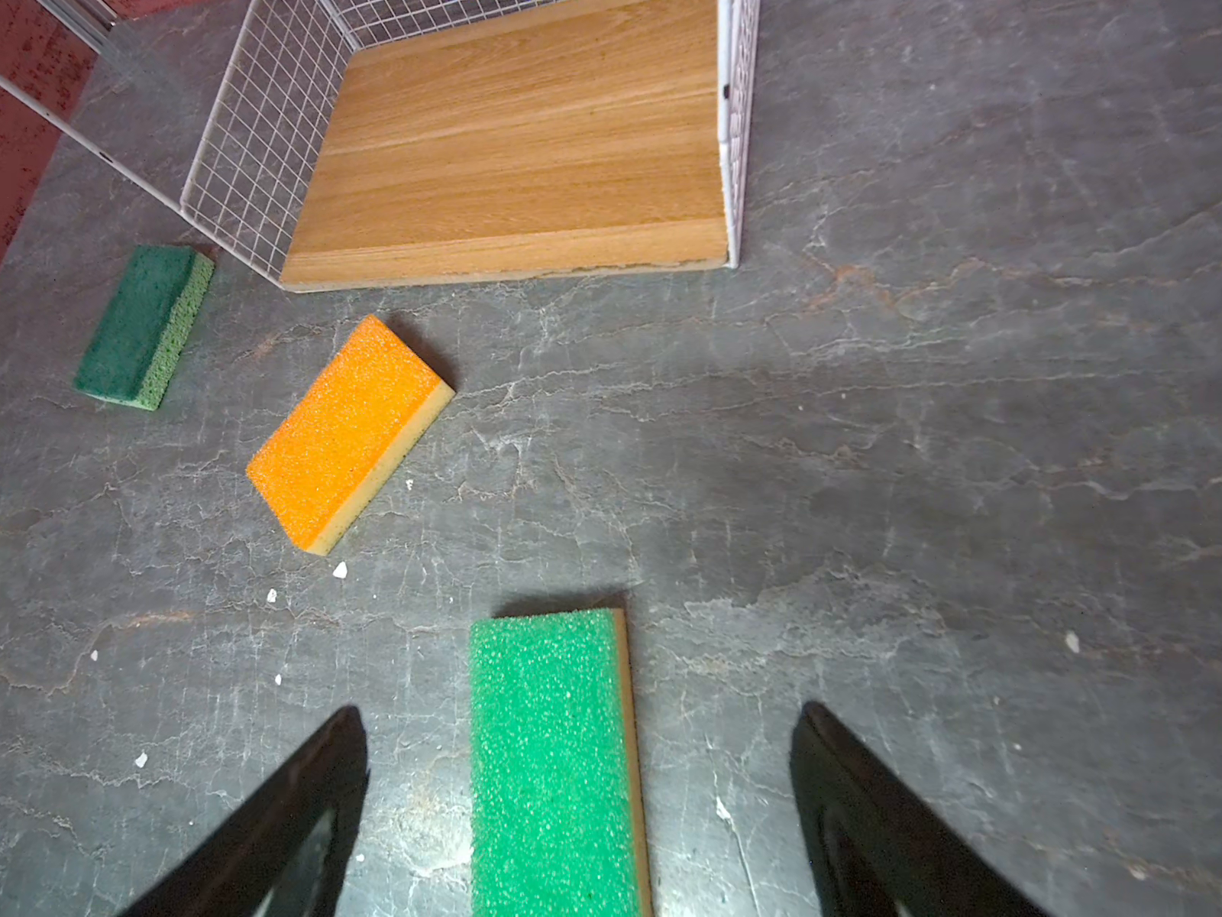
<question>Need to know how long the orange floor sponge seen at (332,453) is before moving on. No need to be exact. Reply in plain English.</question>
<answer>I'd guess 115 mm.</answer>
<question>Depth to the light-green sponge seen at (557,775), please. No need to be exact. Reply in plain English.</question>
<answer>207 mm or so.</answer>
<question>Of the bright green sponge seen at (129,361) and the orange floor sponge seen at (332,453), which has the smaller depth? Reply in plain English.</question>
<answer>The orange floor sponge is in front.</answer>
